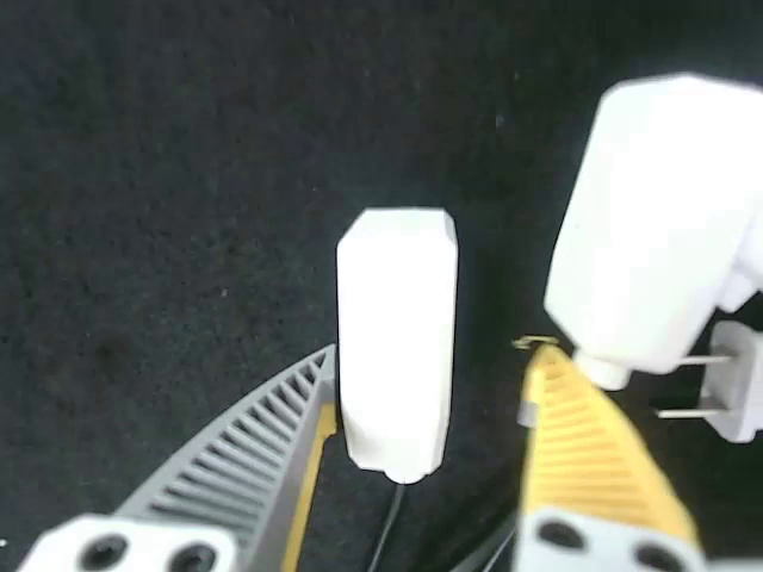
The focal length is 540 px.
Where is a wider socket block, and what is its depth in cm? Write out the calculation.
Pixel: (656, 238)
Edges: (637, 370), (692, 77)
Apparent size = sqrt((692 - 637)^2 + (370 - 77)^2) = 298 px
True size: about 5.1 cm
Distance from the camera = focal length * true size / apparent size = 540 * 5.1 / 298 = 9.2 cm
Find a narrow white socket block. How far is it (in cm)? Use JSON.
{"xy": [394, 335], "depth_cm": 9.9}
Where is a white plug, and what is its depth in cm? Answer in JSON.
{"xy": [738, 384], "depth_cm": 11.6}
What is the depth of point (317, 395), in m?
0.109
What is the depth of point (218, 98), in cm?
11.6
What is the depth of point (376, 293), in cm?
9.7
